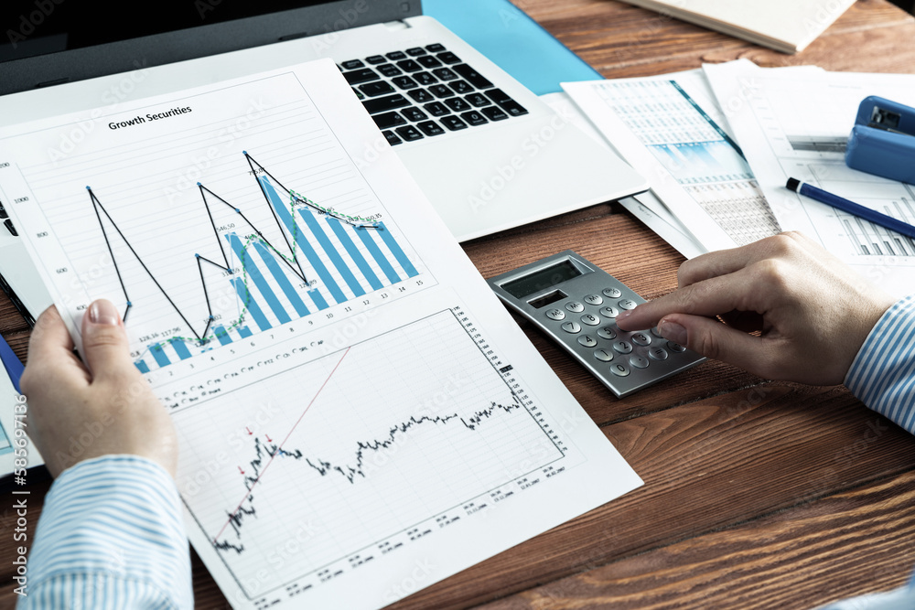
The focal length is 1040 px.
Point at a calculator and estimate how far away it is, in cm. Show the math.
Position in the image: (591, 321)
Edge pixels: (514, 270), (673, 374)
Span in pixels = sqrt((673 - 514)^2 + (374 - 270)^2) = 190 px
Actual span ≈ 9.5 cm
Distance = focal length * actual span / span in pixels = 1040 * 9.5 / 190 = 52.0 cm
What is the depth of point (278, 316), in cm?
47.0
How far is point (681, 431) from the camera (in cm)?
47.7
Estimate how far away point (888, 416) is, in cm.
48.3
